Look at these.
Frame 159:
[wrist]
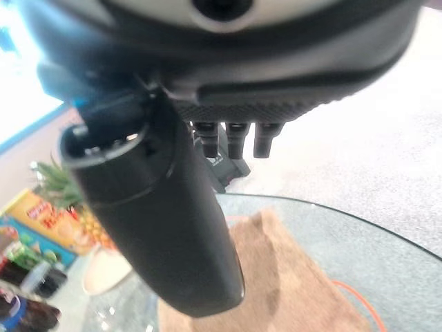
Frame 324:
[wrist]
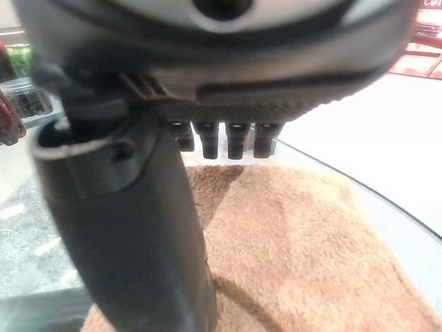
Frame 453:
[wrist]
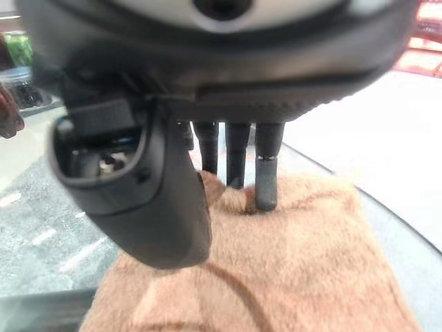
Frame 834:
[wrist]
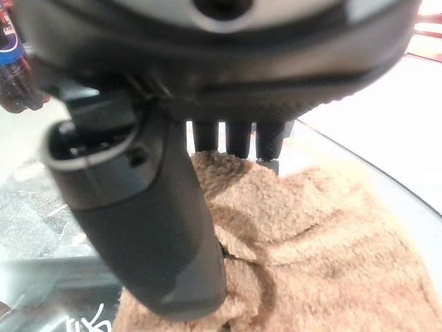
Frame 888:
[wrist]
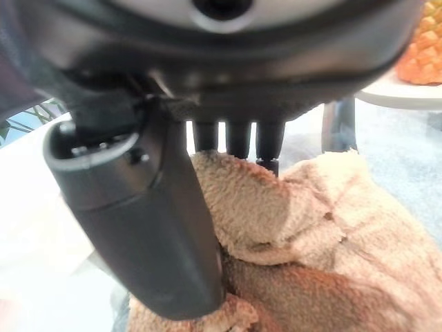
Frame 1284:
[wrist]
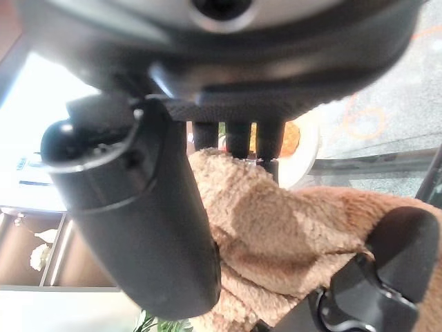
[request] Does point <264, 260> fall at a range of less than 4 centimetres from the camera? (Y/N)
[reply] N.
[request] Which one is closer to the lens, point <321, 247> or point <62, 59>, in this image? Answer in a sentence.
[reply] Of point <321, 247> and point <62, 59>, the camera is closer to point <62, 59>.
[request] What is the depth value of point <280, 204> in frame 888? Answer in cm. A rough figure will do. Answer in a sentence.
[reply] From the lens, point <280, 204> in frame 888 is about 8 centimetres away.
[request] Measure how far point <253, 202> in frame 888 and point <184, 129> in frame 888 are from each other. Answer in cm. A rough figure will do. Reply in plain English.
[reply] Straight-line distance, point <253, 202> in frame 888 to point <184, 129> in frame 888: 4 centimetres.
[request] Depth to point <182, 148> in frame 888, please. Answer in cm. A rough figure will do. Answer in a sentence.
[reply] Seen from the camera, point <182, 148> in frame 888 lies at a depth of 6 centimetres.
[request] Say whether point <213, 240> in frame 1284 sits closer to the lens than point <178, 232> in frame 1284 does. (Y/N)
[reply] N.
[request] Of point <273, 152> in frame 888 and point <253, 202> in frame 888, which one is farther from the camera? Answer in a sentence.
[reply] For point <253, 202> in frame 888 versus point <273, 152> in frame 888, the deeper object is point <273, 152> in frame 888.
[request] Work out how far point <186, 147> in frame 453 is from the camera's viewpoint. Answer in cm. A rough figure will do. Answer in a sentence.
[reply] From the lens, point <186, 147> in frame 453 is about 7 centimetres away.
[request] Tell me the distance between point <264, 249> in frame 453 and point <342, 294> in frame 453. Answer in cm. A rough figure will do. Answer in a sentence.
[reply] As the crow flies, point <264, 249> in frame 453 to point <342, 294> in frame 453 is 4 centimetres.
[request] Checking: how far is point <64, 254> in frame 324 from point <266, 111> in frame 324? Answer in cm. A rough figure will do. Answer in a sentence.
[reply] From point <64, 254> in frame 324 to point <266, 111> in frame 324 it is 18 centimetres.
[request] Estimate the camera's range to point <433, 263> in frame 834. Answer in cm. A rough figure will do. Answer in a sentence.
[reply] In camera coordinates, point <433, 263> in frame 834 has a depth of 16 centimetres.
